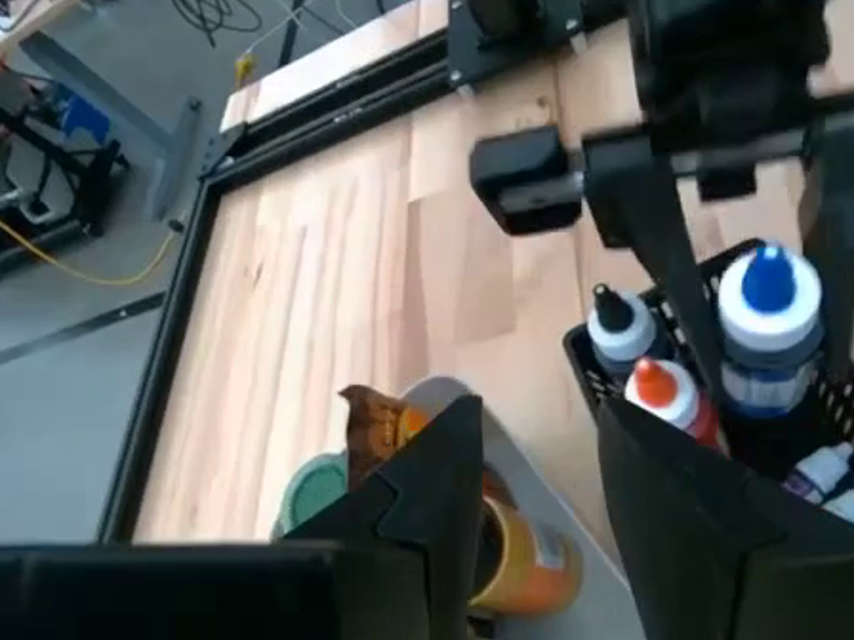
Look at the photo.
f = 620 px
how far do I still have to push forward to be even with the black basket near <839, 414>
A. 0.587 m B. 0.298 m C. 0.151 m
C.
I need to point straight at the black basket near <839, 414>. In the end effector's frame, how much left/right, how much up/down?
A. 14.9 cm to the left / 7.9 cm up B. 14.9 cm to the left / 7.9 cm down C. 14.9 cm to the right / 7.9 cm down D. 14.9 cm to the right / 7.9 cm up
C.
